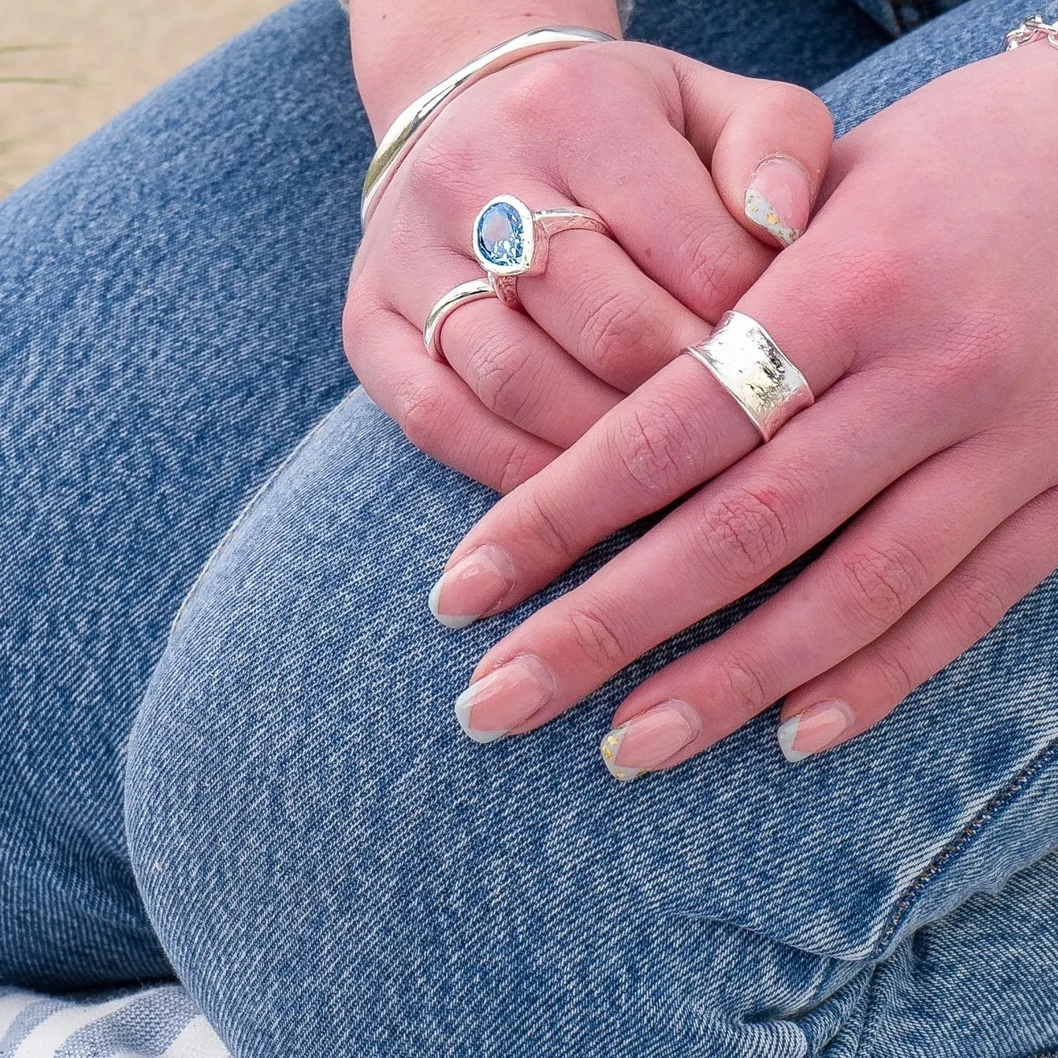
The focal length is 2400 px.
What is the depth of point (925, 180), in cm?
41.8
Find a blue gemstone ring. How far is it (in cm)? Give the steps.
Location: (522, 239)
Opposite edges: (478, 262), (592, 211)
Apparent size = √((592 − 478)² + (262 − 211)²) = 125 px
True size ≈ 2.2 cm
Distance from the camera = focal length × true size / apparent size = 2400 × 2.2 / 125 = 42.2 cm
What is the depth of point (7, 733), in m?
0.525
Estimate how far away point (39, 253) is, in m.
0.573
